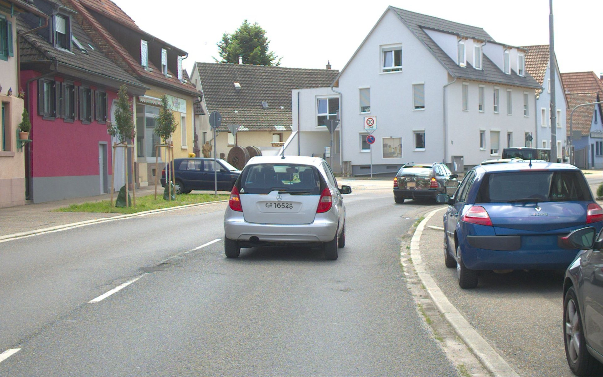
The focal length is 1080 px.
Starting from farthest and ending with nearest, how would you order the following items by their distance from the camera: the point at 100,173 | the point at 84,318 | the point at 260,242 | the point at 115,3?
the point at 115,3 → the point at 100,173 → the point at 260,242 → the point at 84,318

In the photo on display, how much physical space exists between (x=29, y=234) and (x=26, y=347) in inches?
493

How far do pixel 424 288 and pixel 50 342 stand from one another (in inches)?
213

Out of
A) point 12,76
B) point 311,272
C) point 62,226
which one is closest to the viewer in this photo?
point 311,272

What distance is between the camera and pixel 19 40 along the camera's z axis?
105 feet

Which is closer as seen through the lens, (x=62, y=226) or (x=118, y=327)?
(x=118, y=327)

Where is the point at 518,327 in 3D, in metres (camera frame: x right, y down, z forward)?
(1.97, 1.27, 9.67)

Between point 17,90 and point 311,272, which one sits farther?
point 17,90

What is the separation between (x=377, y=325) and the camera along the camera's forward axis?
1025 cm

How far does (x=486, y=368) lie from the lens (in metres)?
8.14

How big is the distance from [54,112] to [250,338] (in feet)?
87.8

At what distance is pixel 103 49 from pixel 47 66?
1156cm

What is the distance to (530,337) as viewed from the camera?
923 centimetres

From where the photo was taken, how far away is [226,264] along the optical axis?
1570cm

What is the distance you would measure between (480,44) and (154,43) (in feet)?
100

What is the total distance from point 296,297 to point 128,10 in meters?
47.6

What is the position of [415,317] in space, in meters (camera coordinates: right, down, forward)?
(1.14, 1.30, 10.60)

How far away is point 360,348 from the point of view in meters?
8.93

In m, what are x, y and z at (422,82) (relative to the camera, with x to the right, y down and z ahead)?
(8.06, -6.65, 70.62)

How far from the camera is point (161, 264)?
51.1ft

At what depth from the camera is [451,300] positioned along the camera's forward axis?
38.8 feet

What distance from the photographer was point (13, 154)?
31.0 m
